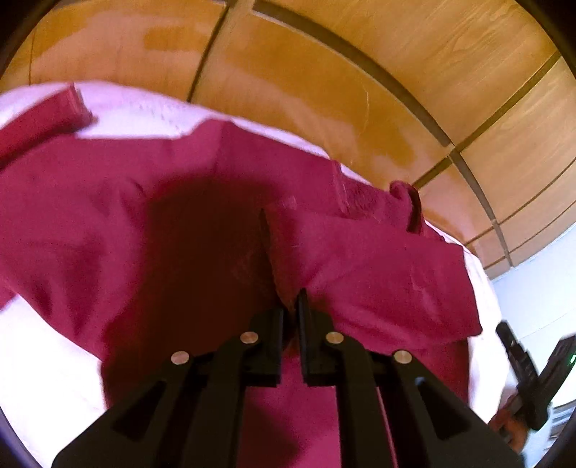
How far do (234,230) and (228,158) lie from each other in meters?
0.06

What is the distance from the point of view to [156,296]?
0.10 metres

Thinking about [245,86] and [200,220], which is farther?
[245,86]

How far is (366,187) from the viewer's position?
22.7cm

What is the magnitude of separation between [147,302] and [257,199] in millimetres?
102

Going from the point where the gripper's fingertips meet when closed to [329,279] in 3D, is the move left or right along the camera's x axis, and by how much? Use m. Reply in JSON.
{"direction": "right", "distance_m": 0.028}

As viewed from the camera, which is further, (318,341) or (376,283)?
(376,283)

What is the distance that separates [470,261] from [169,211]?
664 millimetres

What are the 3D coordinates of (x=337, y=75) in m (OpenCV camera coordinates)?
(0.064, -0.210, 0.217)

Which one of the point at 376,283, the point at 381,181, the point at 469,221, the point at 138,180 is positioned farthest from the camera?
the point at 469,221

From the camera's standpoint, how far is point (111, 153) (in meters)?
0.11

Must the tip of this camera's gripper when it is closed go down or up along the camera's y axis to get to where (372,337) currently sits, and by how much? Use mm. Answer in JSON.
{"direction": "down", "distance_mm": 36}

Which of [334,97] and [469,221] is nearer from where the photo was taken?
[334,97]

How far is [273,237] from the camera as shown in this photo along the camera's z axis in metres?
0.13

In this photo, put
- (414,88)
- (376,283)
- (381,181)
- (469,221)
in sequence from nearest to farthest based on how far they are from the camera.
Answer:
(376,283), (414,88), (381,181), (469,221)

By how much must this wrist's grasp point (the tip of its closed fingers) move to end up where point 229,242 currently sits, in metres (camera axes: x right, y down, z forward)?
(-0.034, -0.035, -0.001)

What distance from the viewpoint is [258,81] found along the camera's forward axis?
0.741ft

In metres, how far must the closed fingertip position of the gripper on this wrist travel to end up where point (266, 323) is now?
0.05

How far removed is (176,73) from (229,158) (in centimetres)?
19.1

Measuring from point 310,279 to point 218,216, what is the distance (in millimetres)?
69

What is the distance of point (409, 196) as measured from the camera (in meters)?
0.24

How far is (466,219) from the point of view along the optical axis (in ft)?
1.45

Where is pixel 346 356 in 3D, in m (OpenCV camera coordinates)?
(0.019, 0.037, 0.063)

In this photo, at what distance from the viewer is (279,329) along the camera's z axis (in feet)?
0.27

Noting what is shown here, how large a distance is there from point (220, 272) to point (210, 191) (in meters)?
0.06

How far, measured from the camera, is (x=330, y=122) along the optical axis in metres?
0.28

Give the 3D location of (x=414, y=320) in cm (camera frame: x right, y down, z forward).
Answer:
(11.1, 6.9, 16.1)
